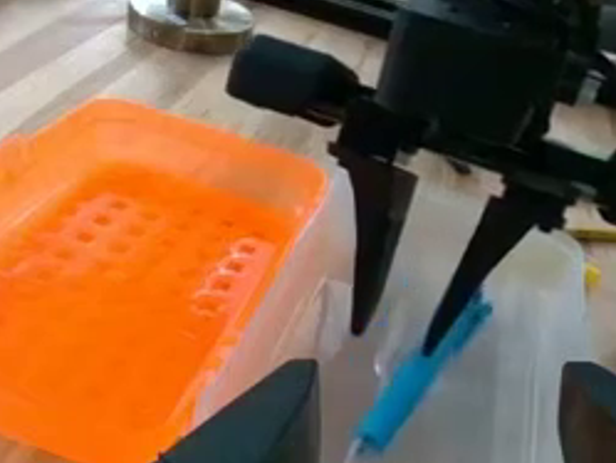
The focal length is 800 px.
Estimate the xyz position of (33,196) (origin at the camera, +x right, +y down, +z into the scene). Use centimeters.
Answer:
(-12.9, -1.6, 39.2)

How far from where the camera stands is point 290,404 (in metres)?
0.09

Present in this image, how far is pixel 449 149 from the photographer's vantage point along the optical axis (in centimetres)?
30.3

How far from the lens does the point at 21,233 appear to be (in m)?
0.37

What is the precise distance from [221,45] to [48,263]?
0.31 meters

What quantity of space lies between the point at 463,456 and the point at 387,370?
0.05m

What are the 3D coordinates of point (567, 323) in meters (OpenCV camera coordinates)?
(0.135, 0.047, 0.404)

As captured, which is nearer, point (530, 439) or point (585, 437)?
point (585, 437)

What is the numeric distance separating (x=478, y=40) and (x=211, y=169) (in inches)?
9.04

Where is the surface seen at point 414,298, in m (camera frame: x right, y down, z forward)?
(0.054, 0.034, 0.398)

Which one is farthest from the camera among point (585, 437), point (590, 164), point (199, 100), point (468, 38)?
point (199, 100)

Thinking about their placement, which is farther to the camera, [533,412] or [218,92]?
[218,92]

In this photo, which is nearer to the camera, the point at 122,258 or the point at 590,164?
the point at 590,164

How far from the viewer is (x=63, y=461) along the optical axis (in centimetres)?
27.7

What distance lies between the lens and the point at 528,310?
409 millimetres

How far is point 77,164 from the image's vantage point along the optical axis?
42.5cm

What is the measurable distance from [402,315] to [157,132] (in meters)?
0.18

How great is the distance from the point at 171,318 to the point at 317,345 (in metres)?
0.06

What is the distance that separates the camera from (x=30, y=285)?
0.35m

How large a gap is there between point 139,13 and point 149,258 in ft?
0.99

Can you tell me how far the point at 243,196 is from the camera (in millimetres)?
439

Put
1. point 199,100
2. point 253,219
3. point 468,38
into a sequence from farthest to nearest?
point 199,100 > point 253,219 > point 468,38

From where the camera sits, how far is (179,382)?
0.32 m
